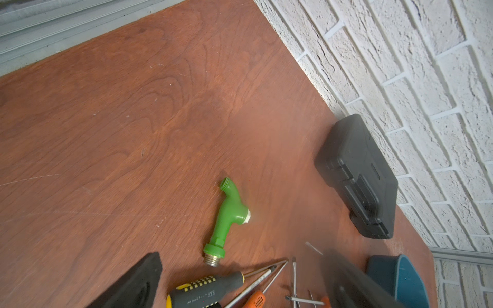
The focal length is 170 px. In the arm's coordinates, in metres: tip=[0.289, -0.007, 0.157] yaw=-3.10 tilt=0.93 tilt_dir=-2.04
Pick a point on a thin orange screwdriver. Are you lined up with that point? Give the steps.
Thin orange screwdriver: at (255, 298)
Spot straight below the gripper: (178, 233)
Error right in the image: about 0.107 m
Error up in the image: about -0.082 m
Image right, in the arm's axes = (cos(yaw), sin(yaw)) = (cos(-3.10), sin(-3.10)) = (-0.999, -0.042)
Image up, in the arm's axes = (-sin(yaw), cos(yaw)) = (0.042, -0.999)
Move = error right * image right + error up * image up = 0.107 * (-0.999, -0.042) + (-0.082) * (0.042, -0.999) = (-0.110, 0.077) m
Goal = tip + move = (0.289, -0.007) + (-0.110, 0.077) = (0.179, 0.070) m
Distance to move = sqrt((-0.110)^2 + 0.077^2) = 0.134 m
Lined up (within 0.02 m)? 0.134 >= 0.02, so no
